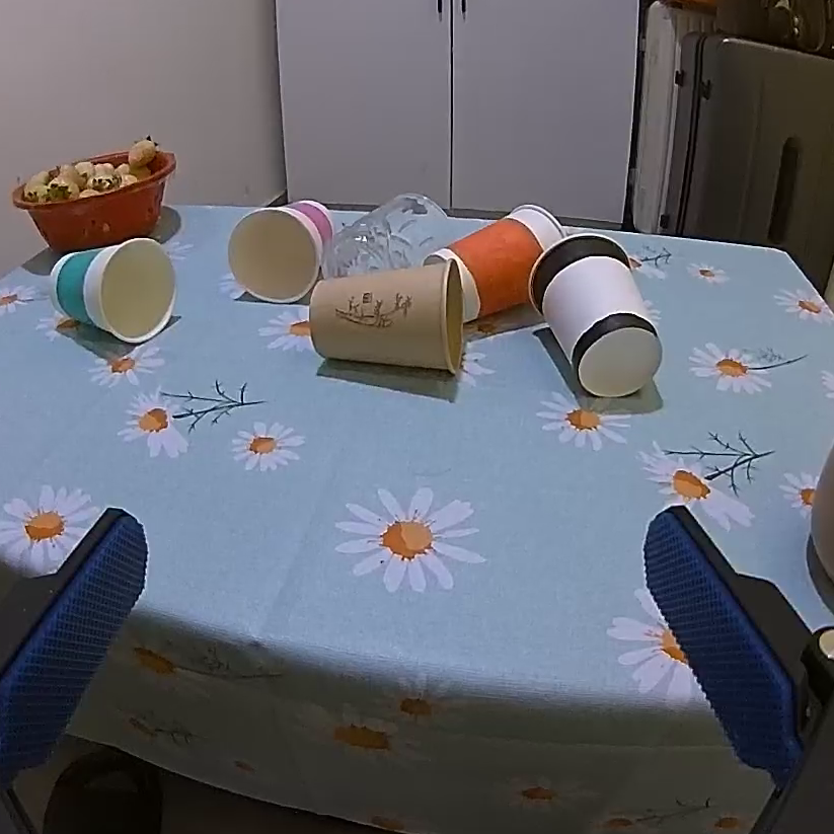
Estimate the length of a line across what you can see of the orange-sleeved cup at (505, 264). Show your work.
True size ≈ 6.1 cm
Endpoints: (484, 226), (525, 301)
Size in the image = √((525 − 484)² + (301 − 226)²) = 85 px
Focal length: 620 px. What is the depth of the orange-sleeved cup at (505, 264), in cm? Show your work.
Distance = focal length × true size ÷ size in the image = 620 × 6.1 ÷ 85 = 44.5 cm
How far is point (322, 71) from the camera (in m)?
1.673
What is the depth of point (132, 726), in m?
0.330
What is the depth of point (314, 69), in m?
1.676
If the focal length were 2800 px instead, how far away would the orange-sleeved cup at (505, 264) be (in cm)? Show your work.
Distance = focal length × true size ÷ size in the image = 2800 × 6.1 ÷ 85 = 200.9 cm
